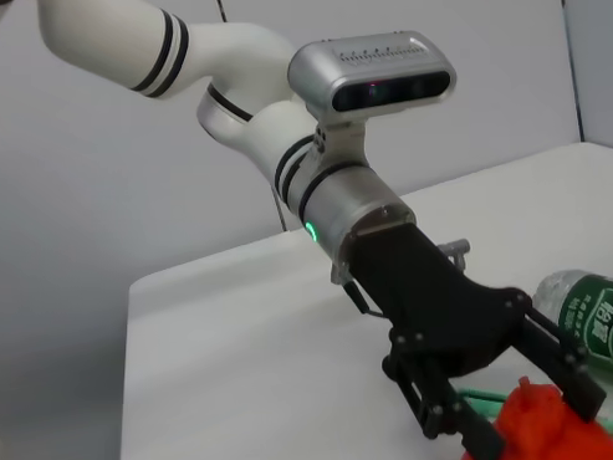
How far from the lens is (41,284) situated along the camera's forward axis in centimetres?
89.9

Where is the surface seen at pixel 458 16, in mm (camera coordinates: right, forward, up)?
(181, 895, 255)

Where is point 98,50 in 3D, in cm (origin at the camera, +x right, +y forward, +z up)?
(-13.8, 51.2, 12.0)

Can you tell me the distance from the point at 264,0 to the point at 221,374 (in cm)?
44.5

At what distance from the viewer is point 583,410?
0.37 meters

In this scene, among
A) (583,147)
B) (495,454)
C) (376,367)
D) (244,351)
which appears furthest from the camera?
(583,147)

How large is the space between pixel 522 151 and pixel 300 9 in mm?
338

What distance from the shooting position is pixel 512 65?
924 millimetres

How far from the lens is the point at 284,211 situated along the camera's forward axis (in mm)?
931

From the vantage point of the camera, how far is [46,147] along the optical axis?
2.804 ft

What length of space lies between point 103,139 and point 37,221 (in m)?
0.12

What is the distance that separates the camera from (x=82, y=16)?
0.50 meters

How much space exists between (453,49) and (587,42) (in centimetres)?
15.8

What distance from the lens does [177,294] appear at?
81.7cm

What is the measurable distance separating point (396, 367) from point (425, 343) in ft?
0.11

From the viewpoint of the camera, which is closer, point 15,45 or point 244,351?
point 244,351

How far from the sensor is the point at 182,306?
77.9 cm

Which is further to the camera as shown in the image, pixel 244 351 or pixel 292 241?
pixel 292 241

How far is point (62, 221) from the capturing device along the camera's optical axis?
0.88 m

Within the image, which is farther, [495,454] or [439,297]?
[439,297]

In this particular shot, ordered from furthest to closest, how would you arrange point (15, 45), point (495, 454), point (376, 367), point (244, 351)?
point (15, 45), point (244, 351), point (376, 367), point (495, 454)

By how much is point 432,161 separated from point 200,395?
1.572 ft

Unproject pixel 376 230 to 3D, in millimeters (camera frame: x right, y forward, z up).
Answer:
(43, 465, 0)
